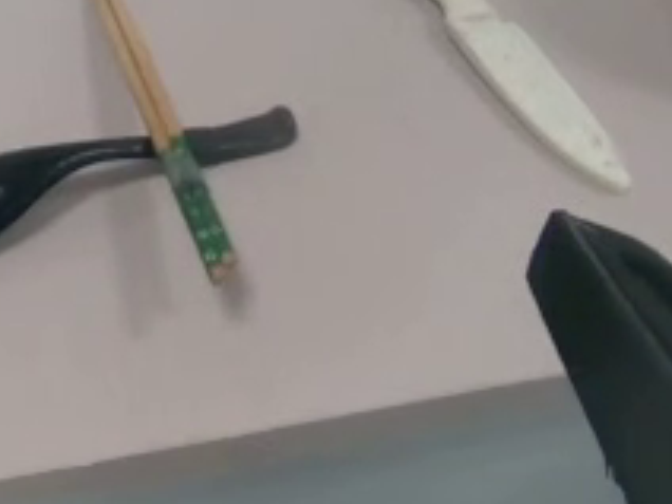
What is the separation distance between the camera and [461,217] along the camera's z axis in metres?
0.417

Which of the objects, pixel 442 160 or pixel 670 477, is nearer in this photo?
pixel 670 477

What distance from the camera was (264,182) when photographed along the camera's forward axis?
41.9cm

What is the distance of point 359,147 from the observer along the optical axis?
1.442 ft

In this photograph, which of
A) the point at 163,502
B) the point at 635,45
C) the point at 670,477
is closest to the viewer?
the point at 670,477

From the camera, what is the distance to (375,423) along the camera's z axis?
1.162 feet

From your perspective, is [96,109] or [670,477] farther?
[96,109]

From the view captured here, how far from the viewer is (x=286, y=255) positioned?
0.393 meters

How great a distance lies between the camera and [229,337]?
0.365 metres

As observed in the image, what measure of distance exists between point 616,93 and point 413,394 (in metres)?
0.187

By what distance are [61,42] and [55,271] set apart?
143 millimetres

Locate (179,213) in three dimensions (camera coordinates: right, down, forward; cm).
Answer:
(-6.1, -1.5, 40.1)

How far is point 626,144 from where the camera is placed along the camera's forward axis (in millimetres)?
455

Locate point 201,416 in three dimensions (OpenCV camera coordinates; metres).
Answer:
(-0.045, 0.054, 0.341)

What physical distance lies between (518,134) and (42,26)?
0.712 ft

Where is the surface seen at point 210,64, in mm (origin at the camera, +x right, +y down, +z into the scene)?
(-57, -84, 468)

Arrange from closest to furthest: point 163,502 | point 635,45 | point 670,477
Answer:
point 670,477 < point 163,502 < point 635,45

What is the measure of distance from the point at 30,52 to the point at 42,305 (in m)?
0.154

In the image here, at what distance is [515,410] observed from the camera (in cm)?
37.1

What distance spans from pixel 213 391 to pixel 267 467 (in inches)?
1.75

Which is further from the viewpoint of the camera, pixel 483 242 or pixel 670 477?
pixel 483 242

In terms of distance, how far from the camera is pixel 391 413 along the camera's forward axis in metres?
0.354
